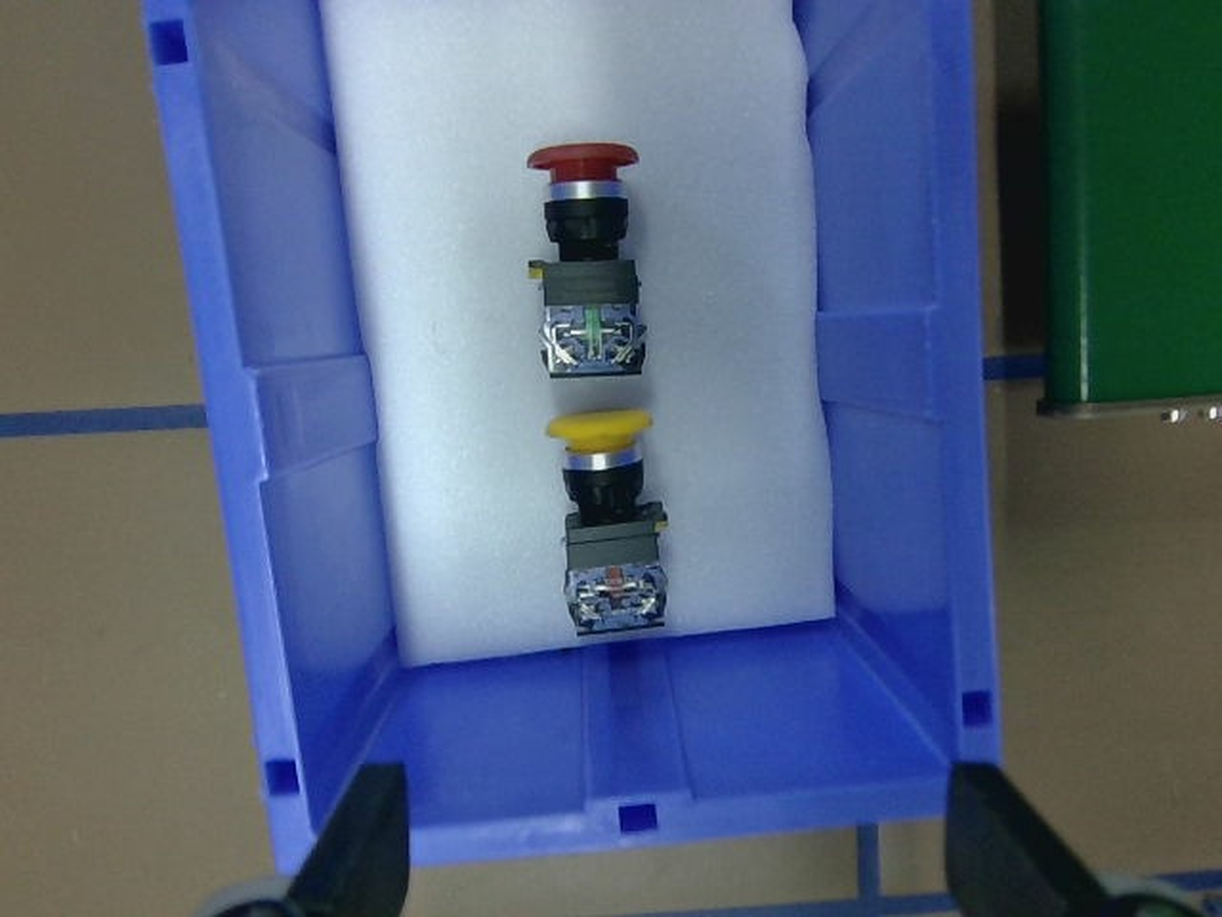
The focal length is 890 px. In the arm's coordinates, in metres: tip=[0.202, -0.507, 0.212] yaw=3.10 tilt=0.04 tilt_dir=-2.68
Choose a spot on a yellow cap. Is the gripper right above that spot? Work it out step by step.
Yellow cap: at (604, 430)
Where the gripper would land: (641, 583)
Error right in the picture ≈ -0.012 m
Error up in the picture ≈ 0.054 m
Picture right, in the arm's axes = (cos(yaw), sin(yaw)) = (cos(3.10), sin(3.10)) = (-0.999, 0.042)
Picture up, in the arm's axes = (-sin(yaw), cos(yaw)) = (-0.042, -0.999)
Move = error right × picture right + error up × picture up = -0.012 × (-0.999, 0.042) + 0.054 × (-0.042, -0.999) = (0.010, -0.054) m
Goal = tip + move = (0.202, -0.507) + (0.010, -0.054) = (0.212, -0.561) m
Distance to move = √(0.010² + (-0.054)²) = 0.055 m
Lined up (within 0.02 m)? 0.055 ≥ 0.02, so no
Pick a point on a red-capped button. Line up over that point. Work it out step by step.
Red-capped button: at (569, 161)
Where the gripper would land: (641, 583)
Error right in the picture ≈ -0.022 m
Error up in the picture ≈ 0.143 m
Picture right, in the arm's axes = (cos(yaw), sin(yaw)) = (cos(3.10), sin(3.10)) = (-0.999, 0.042)
Picture up, in the arm's axes = (-sin(yaw), cos(yaw)) = (-0.042, -0.999)
Move = error right × picture right + error up × picture up = -0.022 × (-0.999, 0.042) + 0.143 × (-0.042, -0.999) = (0.016, -0.144) m
Goal = tip + move = (0.202, -0.507) + (0.016, -0.144) = (0.218, -0.651) m
Distance to move = √(0.016² + (-0.144)²) = 0.145 m
Lined up before the move (within 0.02 m)? 0.145 ≥ 0.02, so no
